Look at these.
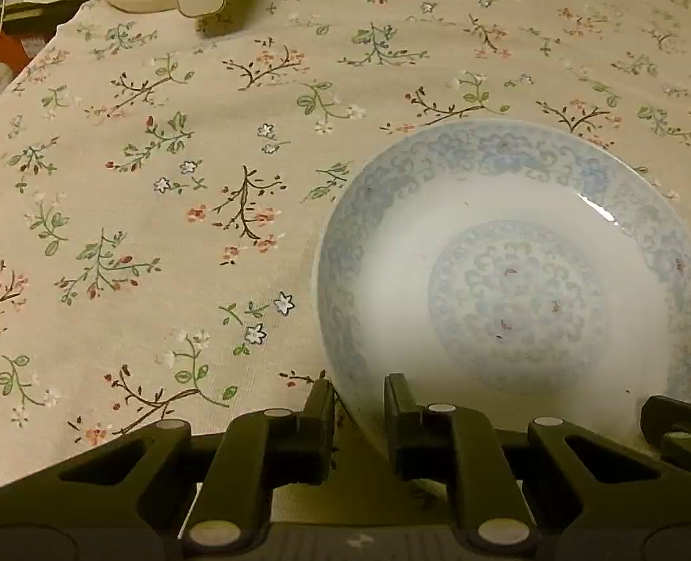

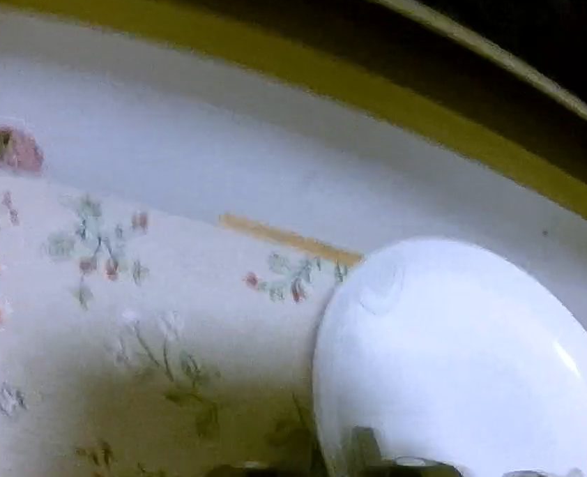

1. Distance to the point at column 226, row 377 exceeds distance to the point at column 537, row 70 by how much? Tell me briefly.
Something like 3.8cm.
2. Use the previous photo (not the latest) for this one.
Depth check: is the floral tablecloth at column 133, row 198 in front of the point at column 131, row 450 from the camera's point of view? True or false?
False
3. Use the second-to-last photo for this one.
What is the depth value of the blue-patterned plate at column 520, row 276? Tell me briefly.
Its depth is about 20.4cm.
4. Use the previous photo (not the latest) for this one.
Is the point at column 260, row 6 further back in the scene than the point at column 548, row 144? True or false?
True
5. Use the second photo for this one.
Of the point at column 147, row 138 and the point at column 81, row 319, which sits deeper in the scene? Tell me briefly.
The point at column 147, row 138 is further away.
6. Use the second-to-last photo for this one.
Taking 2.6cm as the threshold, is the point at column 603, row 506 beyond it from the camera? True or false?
True
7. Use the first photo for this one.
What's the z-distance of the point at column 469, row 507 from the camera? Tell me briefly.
Maybe 6.5cm.
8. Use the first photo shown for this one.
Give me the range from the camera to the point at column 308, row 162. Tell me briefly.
Approximately 25.4cm.
